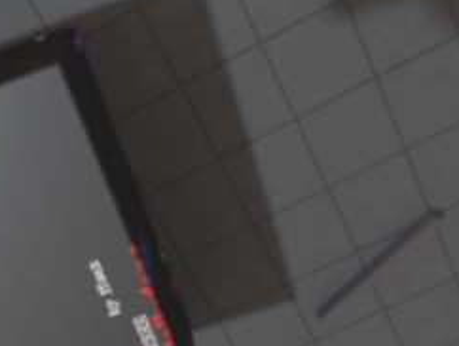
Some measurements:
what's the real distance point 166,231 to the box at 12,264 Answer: Looks like 0.099 m.
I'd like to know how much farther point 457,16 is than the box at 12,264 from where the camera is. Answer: Something like 0.076 m.
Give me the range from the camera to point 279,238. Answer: Approximately 0.304 m.
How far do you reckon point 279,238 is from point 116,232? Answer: They're about 0.115 m apart.
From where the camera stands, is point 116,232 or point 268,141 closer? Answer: Closer: point 116,232
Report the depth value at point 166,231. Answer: I'd estimate 0.294 m.
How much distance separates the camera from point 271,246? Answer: That's 0.305 m.
